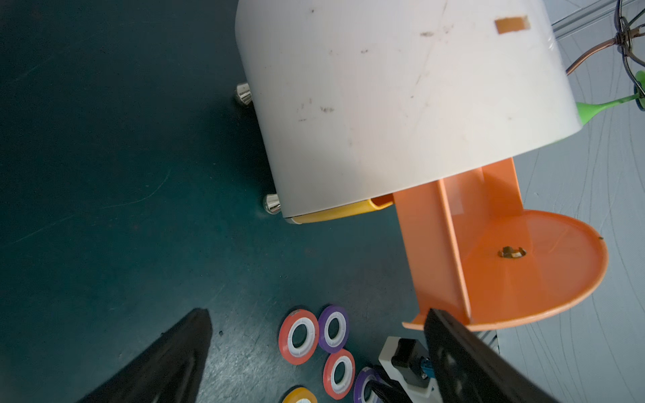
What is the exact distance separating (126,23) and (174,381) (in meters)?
0.278

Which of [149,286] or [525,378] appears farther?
[149,286]

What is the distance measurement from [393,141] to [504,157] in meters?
0.051

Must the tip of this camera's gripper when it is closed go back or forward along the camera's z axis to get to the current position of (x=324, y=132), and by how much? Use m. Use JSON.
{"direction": "forward", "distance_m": 0.041}

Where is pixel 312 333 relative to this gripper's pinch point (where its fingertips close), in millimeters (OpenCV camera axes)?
(-8, 110, 185)

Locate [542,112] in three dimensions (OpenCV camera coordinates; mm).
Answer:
(110, -39, 111)

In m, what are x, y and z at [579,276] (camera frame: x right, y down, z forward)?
(0.141, 0.041, 0.122)

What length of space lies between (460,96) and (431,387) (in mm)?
277

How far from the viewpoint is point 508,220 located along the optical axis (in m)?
0.221

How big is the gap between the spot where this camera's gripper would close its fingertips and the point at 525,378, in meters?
0.066

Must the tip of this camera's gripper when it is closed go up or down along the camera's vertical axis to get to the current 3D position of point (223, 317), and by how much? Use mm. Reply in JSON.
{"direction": "down", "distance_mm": 62}

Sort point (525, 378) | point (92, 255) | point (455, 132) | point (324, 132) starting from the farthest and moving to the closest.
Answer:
point (92, 255), point (324, 132), point (455, 132), point (525, 378)

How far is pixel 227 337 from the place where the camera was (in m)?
0.222

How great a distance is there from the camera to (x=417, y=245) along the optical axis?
128 millimetres

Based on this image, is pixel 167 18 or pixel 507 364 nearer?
pixel 507 364

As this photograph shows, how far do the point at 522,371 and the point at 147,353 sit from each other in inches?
37.31

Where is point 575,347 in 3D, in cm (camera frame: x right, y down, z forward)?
(63.9, 35.4, 56.1)

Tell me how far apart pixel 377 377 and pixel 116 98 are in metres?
0.438

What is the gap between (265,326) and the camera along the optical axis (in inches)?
9.75

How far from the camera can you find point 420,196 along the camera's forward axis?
12.2 centimetres

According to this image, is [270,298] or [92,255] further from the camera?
[270,298]

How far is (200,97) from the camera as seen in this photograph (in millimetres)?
239

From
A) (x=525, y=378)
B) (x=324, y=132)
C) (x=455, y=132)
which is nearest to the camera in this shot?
(x=525, y=378)

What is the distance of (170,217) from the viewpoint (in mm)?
207

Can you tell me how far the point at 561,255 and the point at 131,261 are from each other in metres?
0.313

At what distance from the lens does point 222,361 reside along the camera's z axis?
21.7 cm

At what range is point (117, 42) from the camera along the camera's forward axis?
0.201m
